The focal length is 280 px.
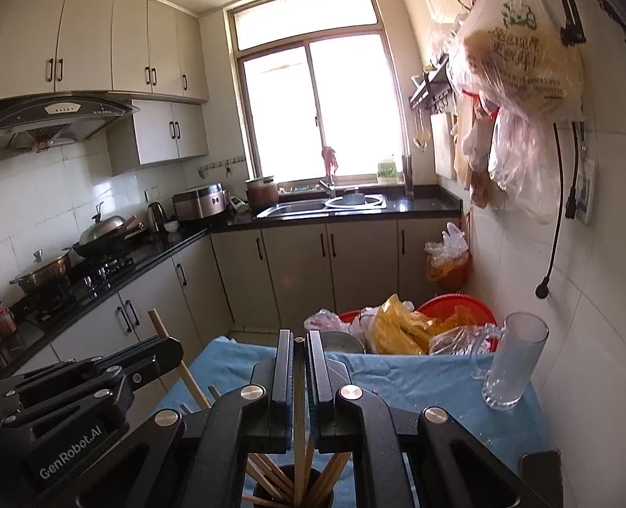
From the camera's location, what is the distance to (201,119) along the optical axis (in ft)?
6.093

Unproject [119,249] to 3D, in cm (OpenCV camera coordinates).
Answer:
(-99.1, -3.4, 115.8)

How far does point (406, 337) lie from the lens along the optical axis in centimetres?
74.6

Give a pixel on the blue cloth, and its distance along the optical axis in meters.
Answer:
(393,378), 0.453 meters

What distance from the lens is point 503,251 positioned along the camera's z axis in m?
0.751

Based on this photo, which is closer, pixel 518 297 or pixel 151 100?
pixel 518 297

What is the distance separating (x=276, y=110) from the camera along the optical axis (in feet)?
6.150

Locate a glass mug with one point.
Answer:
(509,360)

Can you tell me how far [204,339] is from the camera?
151.1 cm

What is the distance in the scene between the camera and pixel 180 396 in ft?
1.448

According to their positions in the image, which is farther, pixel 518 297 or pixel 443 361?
pixel 518 297

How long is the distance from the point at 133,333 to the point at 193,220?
0.819m

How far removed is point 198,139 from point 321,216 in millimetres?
1224

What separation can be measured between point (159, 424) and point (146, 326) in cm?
127.3

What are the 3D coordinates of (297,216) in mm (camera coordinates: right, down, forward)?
(-84, -202, 1478)

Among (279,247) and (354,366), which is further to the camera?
(279,247)

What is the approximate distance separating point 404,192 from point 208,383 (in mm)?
1641

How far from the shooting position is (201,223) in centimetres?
164.6

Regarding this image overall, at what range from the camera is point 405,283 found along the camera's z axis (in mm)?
1432

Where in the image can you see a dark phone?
(540, 460)
